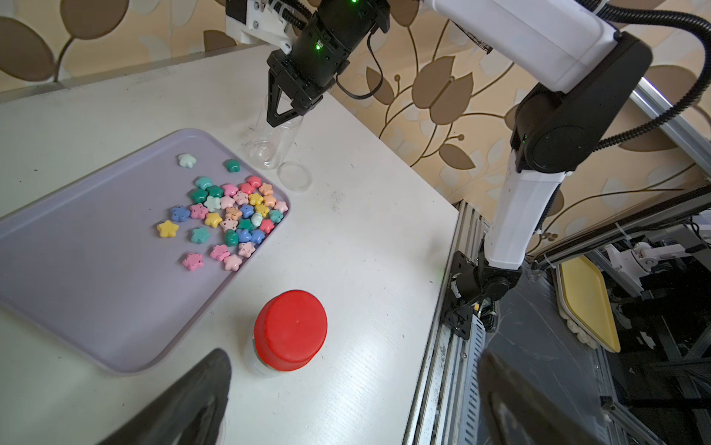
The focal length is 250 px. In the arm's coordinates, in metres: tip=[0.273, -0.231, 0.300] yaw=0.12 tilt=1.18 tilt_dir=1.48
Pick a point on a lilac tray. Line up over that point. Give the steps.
Lilac tray: at (97, 280)
Going straight down, the gripper lands at: (248, 406)
Error right in the picture ≈ -0.193 m
Error up in the picture ≈ 0.108 m
Picture right, in the arm's axes = (cos(yaw), sin(yaw)) = (cos(0.12), sin(0.12)) = (0.993, 0.120)
Picture up, in the arm's axes = (-sin(yaw), cos(yaw)) = (-0.120, 0.993)
Move = error right × picture right + error up × picture up = -0.193 × (0.993, 0.120) + 0.108 × (-0.120, 0.993) = (-0.205, 0.084) m
Goal = tip + move = (0.273, -0.231) + (-0.205, 0.084) = (0.068, -0.147) m
Distance to move = √((-0.205)² + 0.084²) = 0.222 m
Already lined up (within 0.02 m)? 0.222 ≥ 0.02, so no
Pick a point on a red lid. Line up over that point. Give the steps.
Red lid: at (290, 325)
Going straight down, the gripper lands at: (248, 406)
Error right in the picture ≈ 0.008 m
Error up in the picture ≈ 0.054 m
Picture right, in the arm's axes = (cos(yaw), sin(yaw)) = (cos(0.12), sin(0.12)) = (0.993, 0.120)
Picture up, in the arm's axes = (-sin(yaw), cos(yaw)) = (-0.120, 0.993)
Move = error right × picture right + error up × picture up = 0.008 × (0.993, 0.120) + 0.054 × (-0.120, 0.993) = (0.001, 0.055) m
Goal = tip + move = (0.273, -0.231) + (0.001, 0.055) = (0.274, -0.176) m
Distance to move = √(0.001² + 0.055²) = 0.055 m
Already lined up (within 0.02 m)? 0.055 ≥ 0.02, so no
